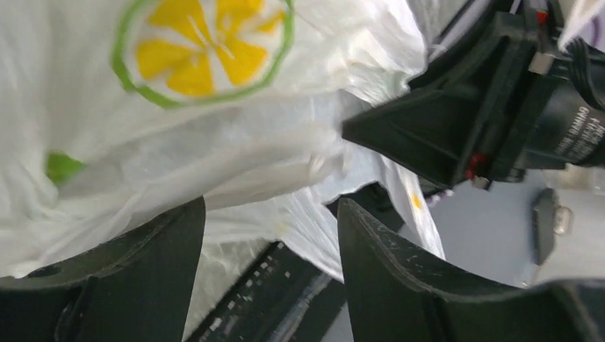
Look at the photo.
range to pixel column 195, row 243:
0.133 meters.
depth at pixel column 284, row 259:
0.340 meters.
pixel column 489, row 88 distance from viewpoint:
0.189 meters.
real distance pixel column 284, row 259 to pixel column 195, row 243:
0.215 meters.
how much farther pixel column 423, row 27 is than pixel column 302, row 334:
0.085 meters.
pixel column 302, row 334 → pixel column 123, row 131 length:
0.254 meters.
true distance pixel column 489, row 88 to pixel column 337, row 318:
0.284 meters.
